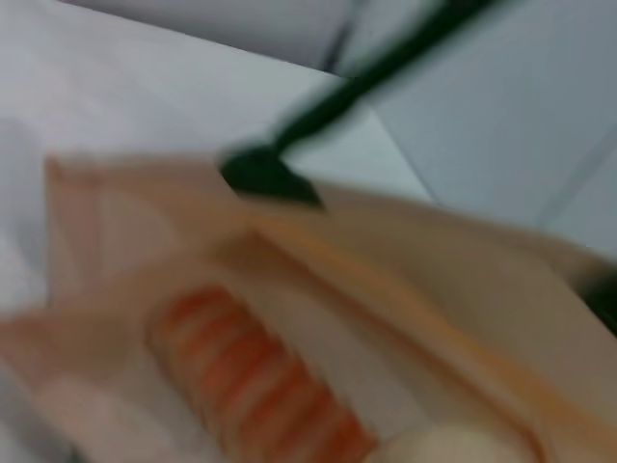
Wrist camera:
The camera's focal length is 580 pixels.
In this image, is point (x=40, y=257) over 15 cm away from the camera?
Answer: yes
